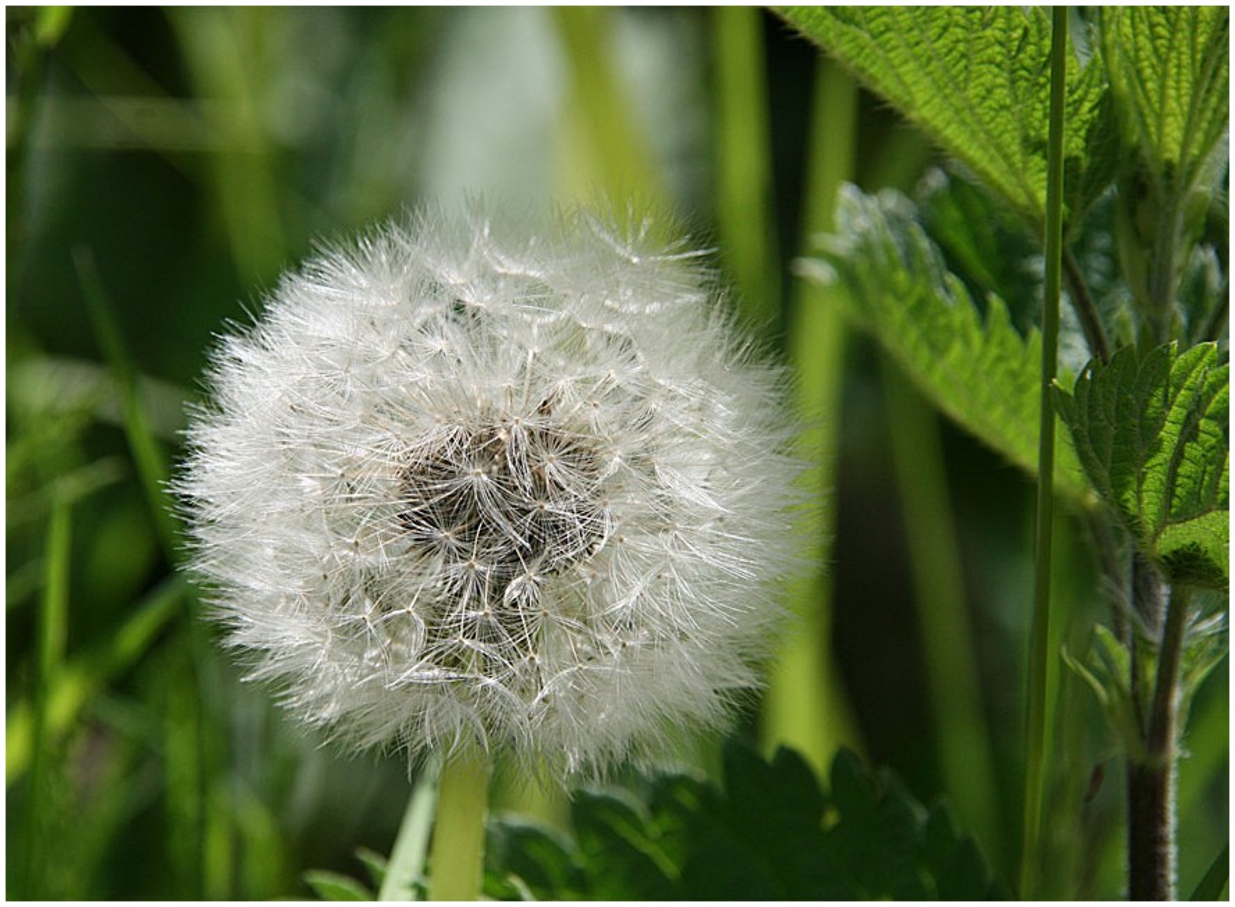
Estimate the true distance between the dandelion seed at (494, 494) and the sunlit leaf at (975, 91). Spell it out. Forty-five millimetres.
How far back from the lens is the sunlit leaf at (975, 91)? Spell it out. One hundred forty-seven millimetres.
Pixel (1010, 47) from the hairy stem at (1086, 309), distance? Spell it out. Twenty millimetres.
